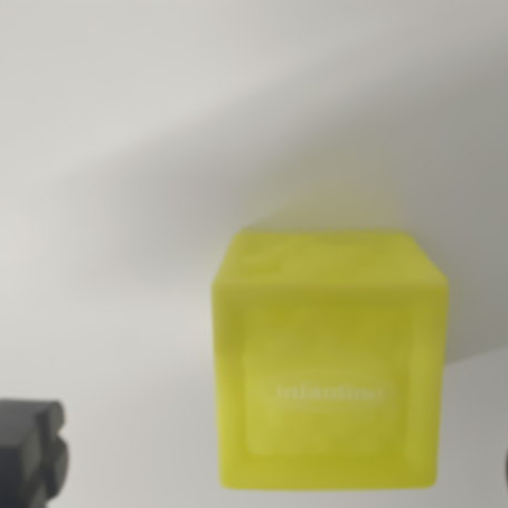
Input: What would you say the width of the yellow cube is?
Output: Just about 5.3 cm.
